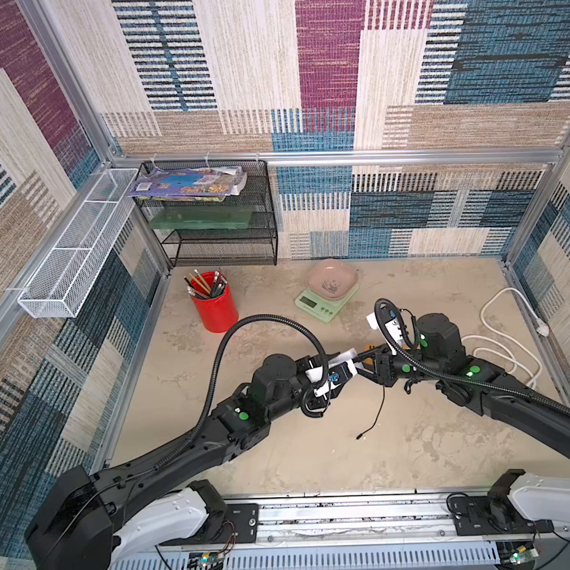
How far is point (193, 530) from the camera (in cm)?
62.0
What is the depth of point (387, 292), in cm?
114.8
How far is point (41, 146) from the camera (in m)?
0.74
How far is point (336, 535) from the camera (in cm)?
74.2
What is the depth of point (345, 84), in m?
0.83
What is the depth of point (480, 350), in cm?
100.2
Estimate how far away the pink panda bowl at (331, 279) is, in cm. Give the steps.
True size ≈ 15.7 cm
Edges: (306, 279), (356, 279)
Size in the image = 356 - 306 = 50 px
Focal length ≈ 360 px
Depth = focal length * true size / size in the image = 360 * 15.7 / 50 = 113.0 cm
